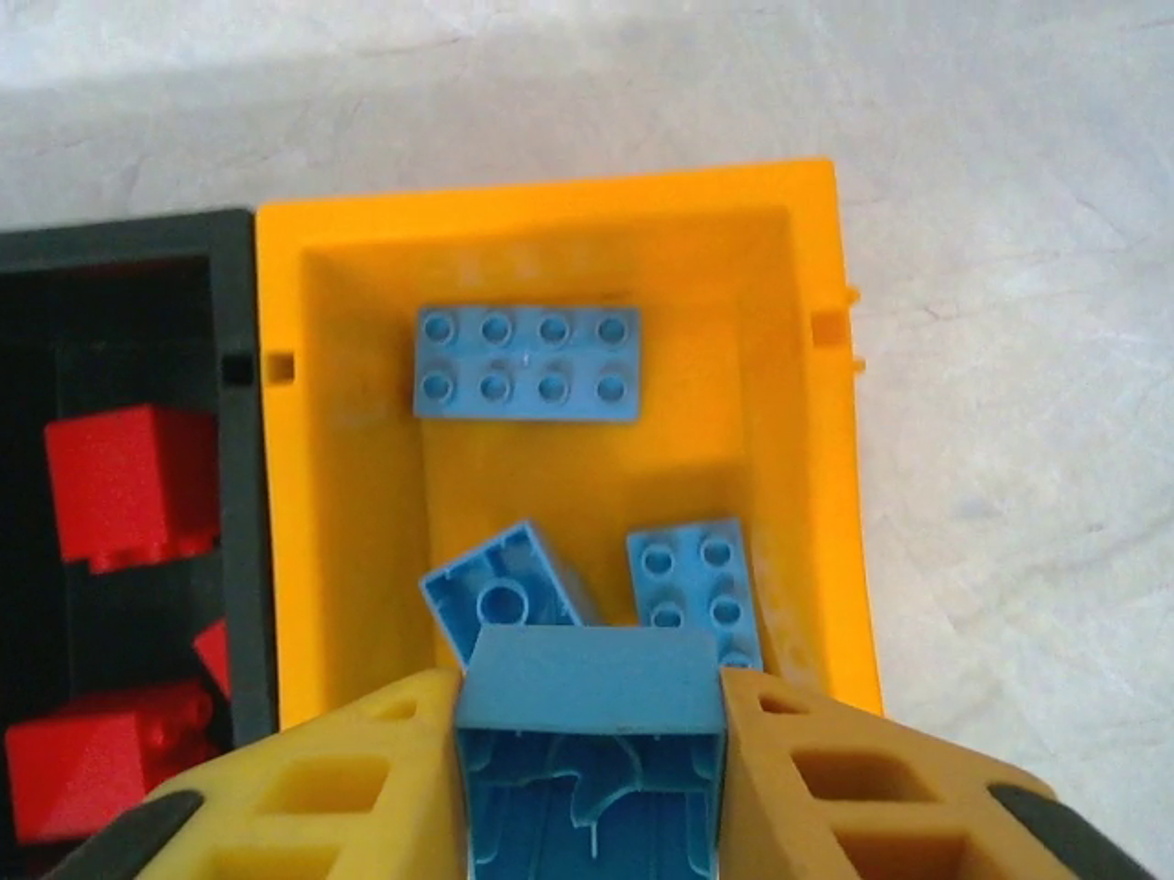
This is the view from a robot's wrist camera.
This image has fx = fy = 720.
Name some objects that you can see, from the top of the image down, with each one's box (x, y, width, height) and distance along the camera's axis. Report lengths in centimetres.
yellow plastic bin: [257, 161, 623, 567]; 19.8 cm
black plastic bin: [0, 211, 277, 537]; 19.8 cm
red toy brick: [46, 405, 174, 169]; 19.8 cm
red toy brick: [193, 618, 38, 80]; 21.0 cm
red toy brick: [6, 680, 209, 165]; 19.7 cm

